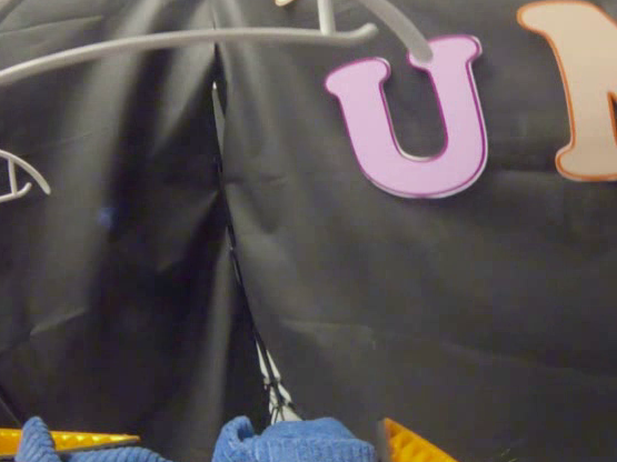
Of point (242, 345) and point (116, 141), the one nearer the lens is point (116, 141).
The estimated distance from point (116, 141) to point (536, 46) is 29.8 inches.
In camera coordinates, point (587, 268) has a depth of 15.2 inches.
The camera is separated from point (536, 46) by 13.7 inches.
Relative to the camera, point (423, 288) sits at a depth of 22.1 inches.
Along the camera's viewing axis, point (98, 319) is 22.2 inches out.
